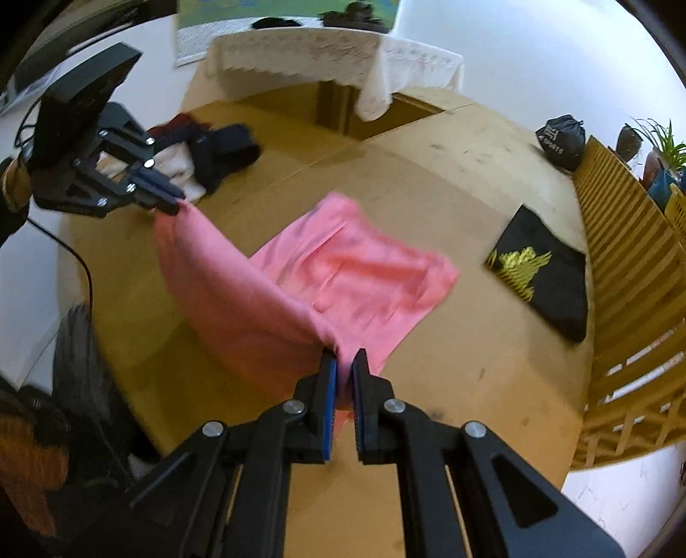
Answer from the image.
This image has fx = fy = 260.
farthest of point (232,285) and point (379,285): point (379,285)
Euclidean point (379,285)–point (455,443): 25.0 cm
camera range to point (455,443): 6.1 cm
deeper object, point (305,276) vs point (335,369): point (305,276)
